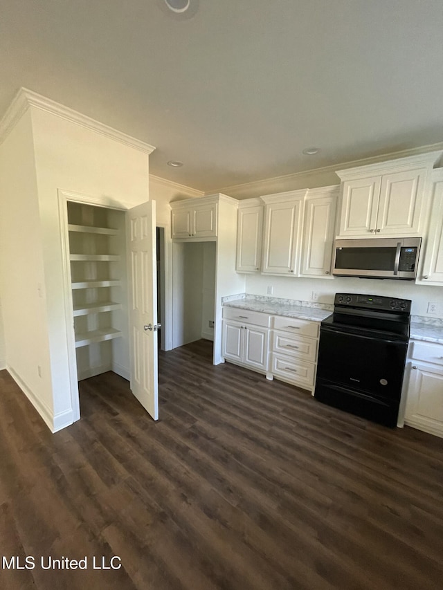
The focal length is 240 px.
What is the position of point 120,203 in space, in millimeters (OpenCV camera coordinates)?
(-1019, -924, 2443)

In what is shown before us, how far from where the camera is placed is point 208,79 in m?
1.60

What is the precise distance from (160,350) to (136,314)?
181 cm

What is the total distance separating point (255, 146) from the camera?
2.53 metres

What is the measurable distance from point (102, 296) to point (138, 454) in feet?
6.53

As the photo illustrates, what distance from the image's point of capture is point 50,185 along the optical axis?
1.95 m

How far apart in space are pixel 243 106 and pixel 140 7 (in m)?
0.92

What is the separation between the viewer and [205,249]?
180 inches

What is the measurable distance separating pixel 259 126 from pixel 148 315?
1.99 metres

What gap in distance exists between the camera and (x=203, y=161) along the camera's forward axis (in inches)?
116

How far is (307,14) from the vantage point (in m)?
1.16

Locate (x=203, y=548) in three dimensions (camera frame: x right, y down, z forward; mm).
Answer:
(-98, 1405, 1340)

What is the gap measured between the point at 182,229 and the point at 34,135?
6.85 ft

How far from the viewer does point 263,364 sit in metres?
3.25

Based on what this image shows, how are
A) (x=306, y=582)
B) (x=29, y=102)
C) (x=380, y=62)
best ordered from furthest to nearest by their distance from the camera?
(x=29, y=102) > (x=380, y=62) > (x=306, y=582)

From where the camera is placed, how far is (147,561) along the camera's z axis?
4.17ft

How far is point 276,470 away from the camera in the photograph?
6.06ft

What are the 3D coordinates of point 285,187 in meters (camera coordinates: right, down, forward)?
(0.92, -1.56, 3.49)

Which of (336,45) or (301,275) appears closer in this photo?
(336,45)

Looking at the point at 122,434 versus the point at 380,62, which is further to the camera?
the point at 122,434

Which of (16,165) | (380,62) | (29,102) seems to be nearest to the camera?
(380,62)

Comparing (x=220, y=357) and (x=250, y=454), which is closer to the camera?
(x=250, y=454)

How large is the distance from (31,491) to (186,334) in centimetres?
301
